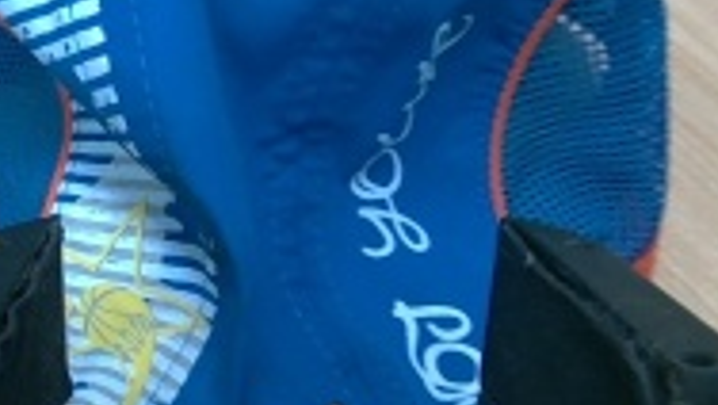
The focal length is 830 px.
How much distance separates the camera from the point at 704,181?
233mm

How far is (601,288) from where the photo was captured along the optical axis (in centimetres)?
8.8

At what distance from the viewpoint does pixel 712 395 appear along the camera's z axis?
0.074 meters

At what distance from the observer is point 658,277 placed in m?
0.224

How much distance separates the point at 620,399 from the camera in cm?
8.0

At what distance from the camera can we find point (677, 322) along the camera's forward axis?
8.1 cm
